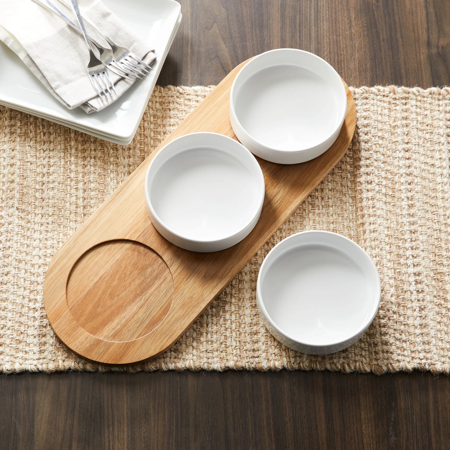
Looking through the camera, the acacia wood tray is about 83.1 centimeters away.
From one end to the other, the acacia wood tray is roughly 45.5 centimeters.
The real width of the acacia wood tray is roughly 17.7 centimeters.
